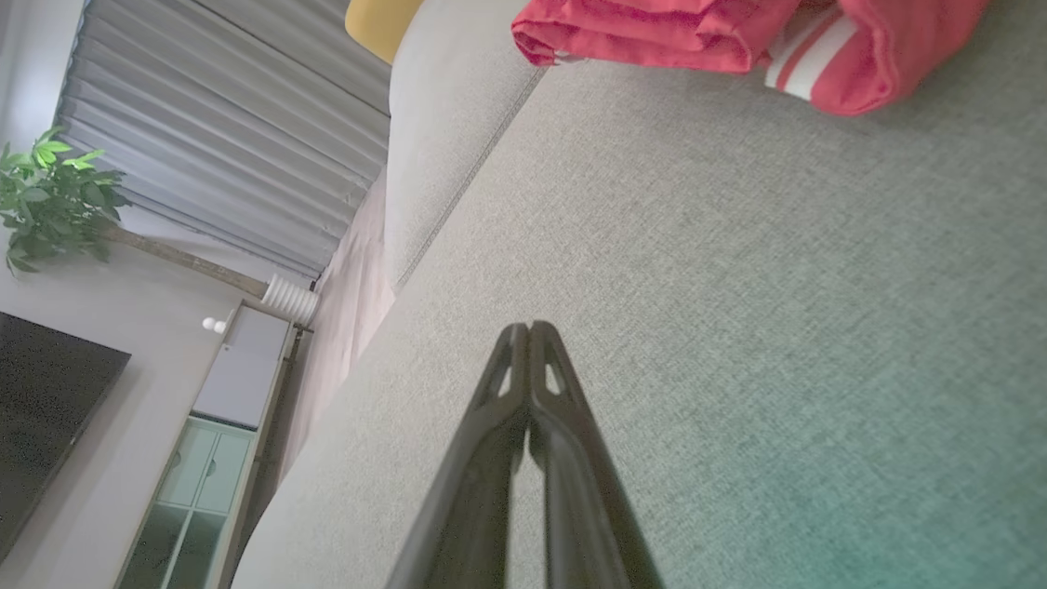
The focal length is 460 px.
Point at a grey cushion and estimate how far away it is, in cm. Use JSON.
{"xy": [823, 283], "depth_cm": 12.8}
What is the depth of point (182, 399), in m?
2.534
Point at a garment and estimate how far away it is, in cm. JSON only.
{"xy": [843, 6], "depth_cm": 11.1}
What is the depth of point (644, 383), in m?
0.161
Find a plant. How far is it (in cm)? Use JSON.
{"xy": [54, 201], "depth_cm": 253.1}
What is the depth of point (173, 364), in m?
2.654
